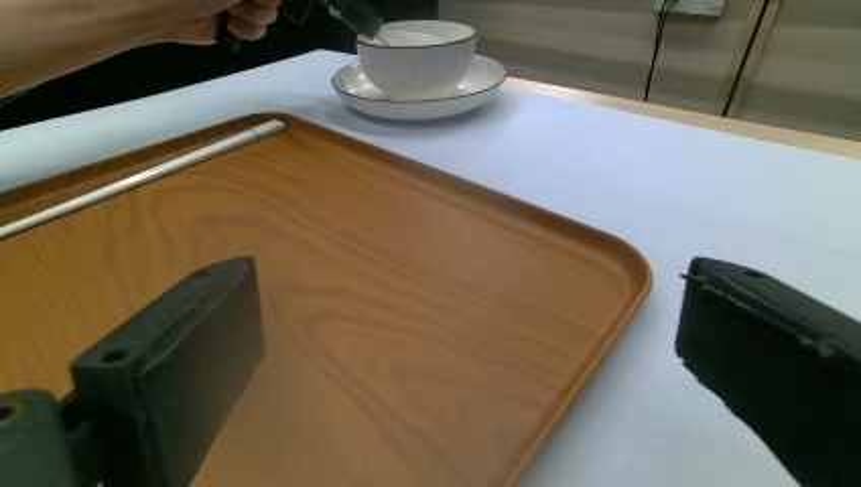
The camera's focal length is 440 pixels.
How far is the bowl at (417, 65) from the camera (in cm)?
40.5
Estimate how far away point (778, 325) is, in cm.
7.0
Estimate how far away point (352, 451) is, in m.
0.163
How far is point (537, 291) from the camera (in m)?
0.225
